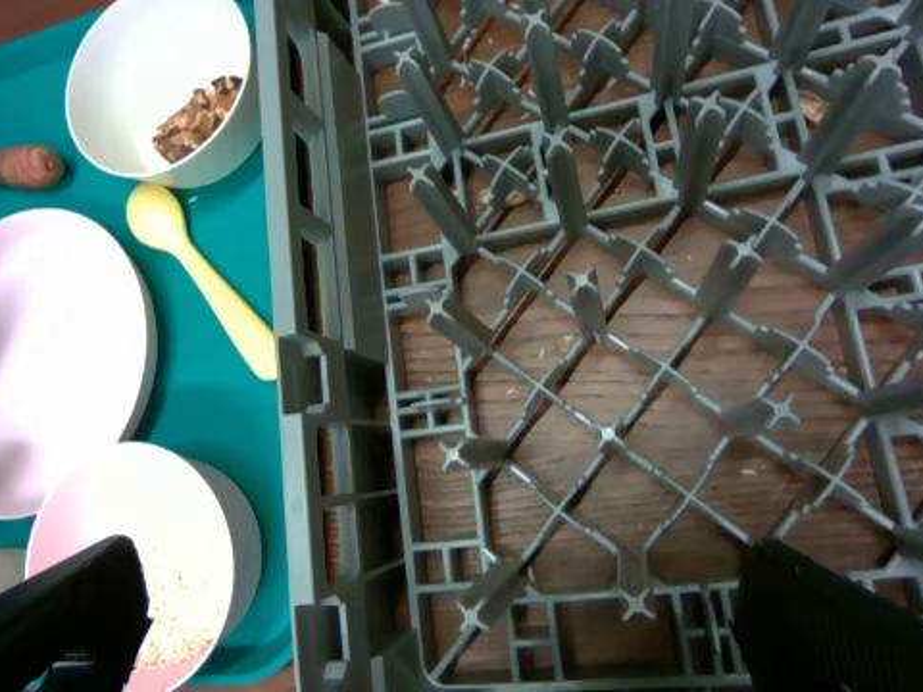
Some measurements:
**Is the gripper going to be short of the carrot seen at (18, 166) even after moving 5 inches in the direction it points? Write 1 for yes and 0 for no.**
1

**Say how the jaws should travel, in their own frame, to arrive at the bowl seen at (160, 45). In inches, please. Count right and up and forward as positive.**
[-6.6, 3.1, 13.3]

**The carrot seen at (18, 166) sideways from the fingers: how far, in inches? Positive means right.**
-10.5

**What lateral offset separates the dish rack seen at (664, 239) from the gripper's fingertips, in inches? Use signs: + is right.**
4.2

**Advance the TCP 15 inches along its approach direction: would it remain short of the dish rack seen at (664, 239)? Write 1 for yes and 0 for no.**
0

